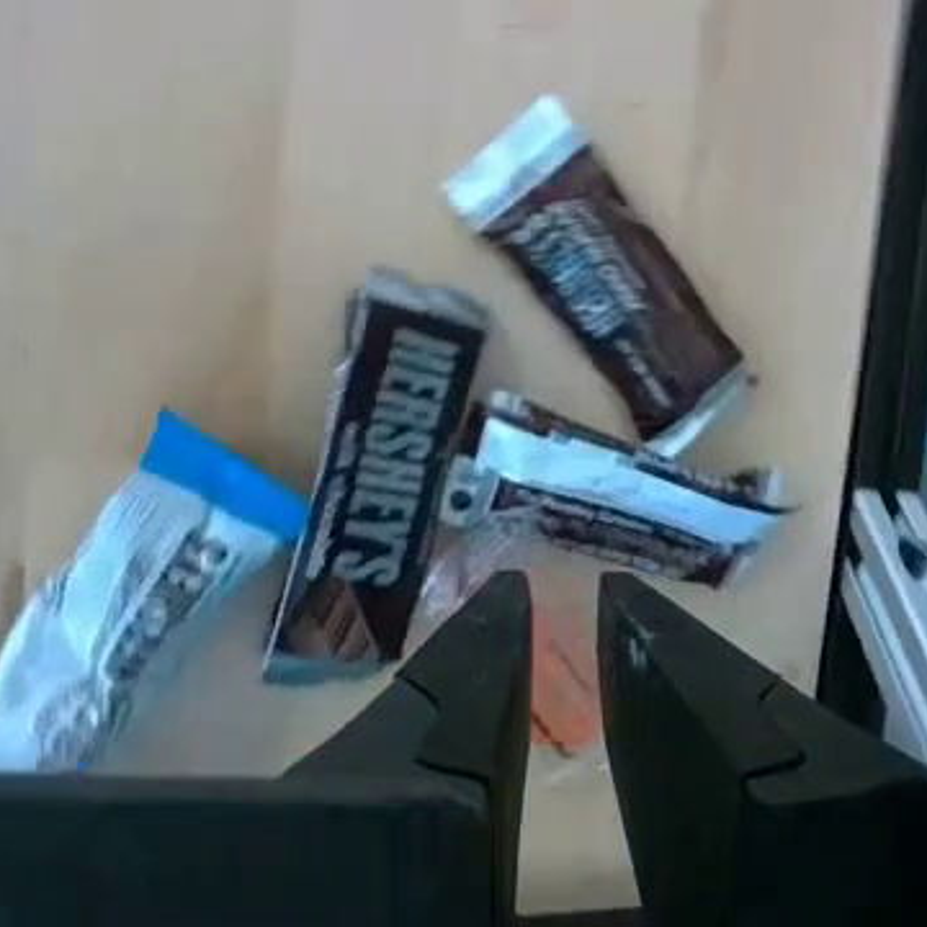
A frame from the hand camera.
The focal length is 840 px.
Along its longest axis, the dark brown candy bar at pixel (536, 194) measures 76 mm.
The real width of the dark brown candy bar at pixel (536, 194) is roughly 27 mm.
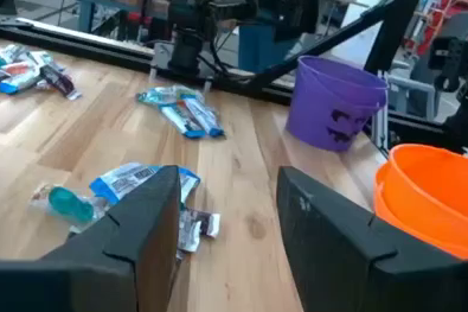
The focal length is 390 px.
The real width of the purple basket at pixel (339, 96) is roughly 126 mm.
